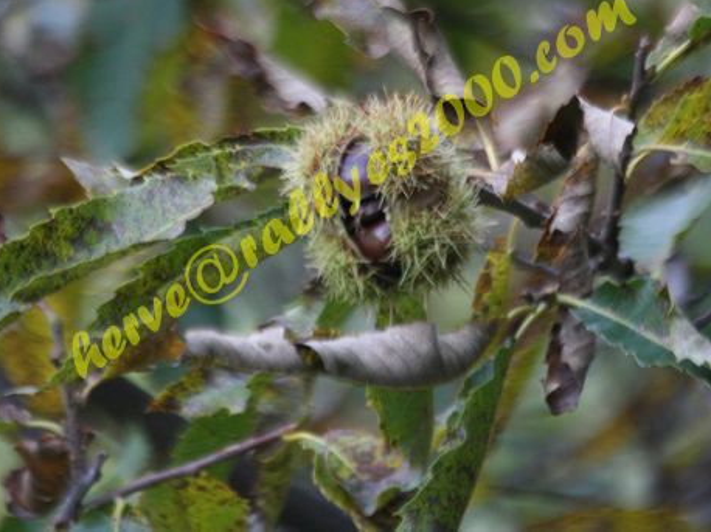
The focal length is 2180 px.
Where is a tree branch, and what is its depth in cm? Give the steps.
Position in the image: (623, 157)
Edge pixels: (607, 266), (645, 36)
Size in the image = √((645 - 607)² + (266 - 36)²) = 233 px
Actual size ≈ 7.3 cm
Depth = focal length · actual size / size in the image = 2180 · 7.3 / 233 = 68.3 cm
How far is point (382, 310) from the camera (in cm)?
70.2
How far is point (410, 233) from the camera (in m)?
0.677
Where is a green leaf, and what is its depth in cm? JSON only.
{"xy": [93, 239], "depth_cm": 66.9}
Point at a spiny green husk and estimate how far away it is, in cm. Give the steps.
Position in the image: (404, 202)
Edge pixels: (356, 106), (419, 290)
Size in the image = √((419 - 356)² + (290 - 106)²) = 194 px
Actual size ≈ 6.2 cm
Depth = focal length · actual size / size in the image = 2180 · 6.2 / 194 = 69.7 cm
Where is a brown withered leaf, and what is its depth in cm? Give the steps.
Position in the image: (353, 354)
Edge pixels: (188, 351), (483, 351)
Size in the image = 483 - 188 = 295 px
Actual size ≈ 8.5 cm
Depth = focal length · actual size / size in the image = 2180 · 8.5 / 295 = 62.8 cm
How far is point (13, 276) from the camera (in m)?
0.664
